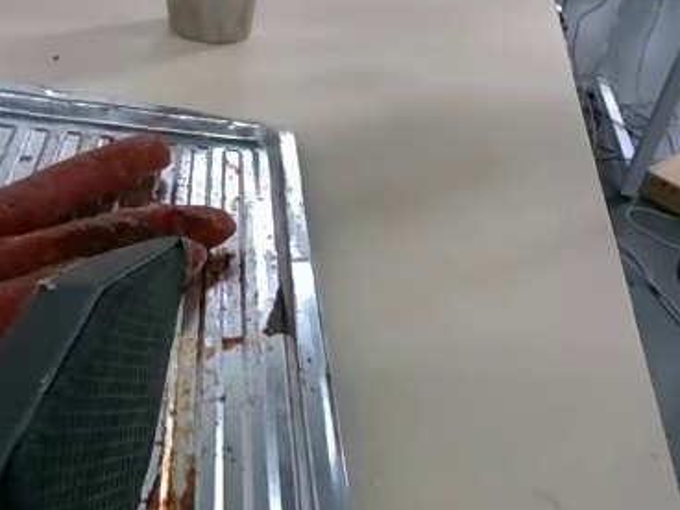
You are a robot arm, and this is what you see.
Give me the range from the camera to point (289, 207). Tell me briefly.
It's about 27.0 cm away.

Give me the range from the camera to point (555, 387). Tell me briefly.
It's about 21.9 cm away.

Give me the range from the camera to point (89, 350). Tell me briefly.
It's about 7.0 cm away.

